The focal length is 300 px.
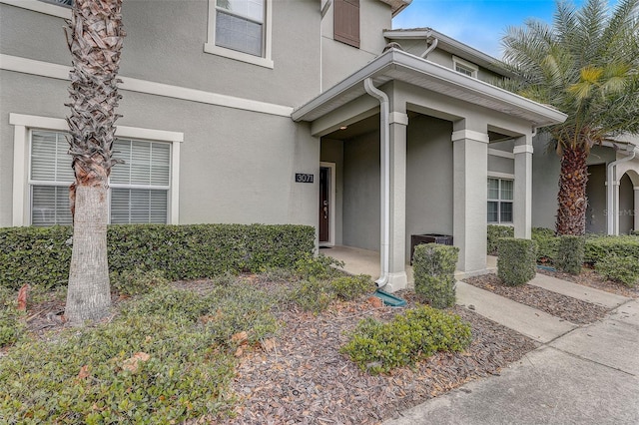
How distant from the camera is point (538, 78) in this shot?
8508mm

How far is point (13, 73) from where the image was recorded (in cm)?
468

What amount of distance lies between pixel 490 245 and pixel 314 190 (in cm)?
572

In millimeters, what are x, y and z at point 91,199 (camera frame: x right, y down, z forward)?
(-2716, -160, 3629)

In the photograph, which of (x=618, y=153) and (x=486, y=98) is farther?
(x=618, y=153)

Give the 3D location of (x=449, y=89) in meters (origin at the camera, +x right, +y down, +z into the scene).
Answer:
(2.31, -2.19, 5.41)

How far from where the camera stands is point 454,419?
2369mm

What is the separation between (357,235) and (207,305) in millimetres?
5948

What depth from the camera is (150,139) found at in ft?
18.3

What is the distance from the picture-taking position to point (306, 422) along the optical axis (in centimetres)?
220

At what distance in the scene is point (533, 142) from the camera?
1177cm

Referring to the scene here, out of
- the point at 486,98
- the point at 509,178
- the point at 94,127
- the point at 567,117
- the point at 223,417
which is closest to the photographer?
the point at 223,417

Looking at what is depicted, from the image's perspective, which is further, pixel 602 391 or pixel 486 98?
pixel 486 98

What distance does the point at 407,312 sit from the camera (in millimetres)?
3434

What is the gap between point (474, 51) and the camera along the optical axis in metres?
10.1

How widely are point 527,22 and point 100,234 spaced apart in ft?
38.4

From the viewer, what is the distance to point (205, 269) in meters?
5.43

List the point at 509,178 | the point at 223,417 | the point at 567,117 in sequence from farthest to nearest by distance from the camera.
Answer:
the point at 509,178 → the point at 567,117 → the point at 223,417

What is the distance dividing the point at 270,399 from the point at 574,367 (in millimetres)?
3213

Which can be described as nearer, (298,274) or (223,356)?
(223,356)

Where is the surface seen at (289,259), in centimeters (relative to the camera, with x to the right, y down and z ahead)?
(-62, 96, 618)

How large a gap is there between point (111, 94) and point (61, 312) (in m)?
2.80

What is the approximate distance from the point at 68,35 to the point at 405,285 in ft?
19.7
